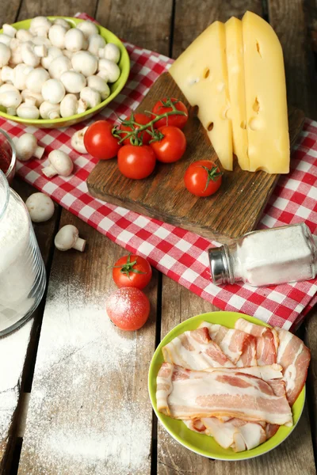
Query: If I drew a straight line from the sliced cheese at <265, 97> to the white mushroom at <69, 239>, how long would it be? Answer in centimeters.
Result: 27 centimeters.
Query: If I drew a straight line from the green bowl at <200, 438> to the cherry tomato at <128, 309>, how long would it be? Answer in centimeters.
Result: 15 centimeters.
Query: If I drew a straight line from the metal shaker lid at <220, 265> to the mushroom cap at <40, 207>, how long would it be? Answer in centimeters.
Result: 21 centimeters.
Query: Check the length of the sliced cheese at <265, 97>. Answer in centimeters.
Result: 17 centimeters.
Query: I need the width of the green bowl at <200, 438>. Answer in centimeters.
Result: 13 centimeters.
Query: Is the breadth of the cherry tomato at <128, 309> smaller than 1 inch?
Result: No.
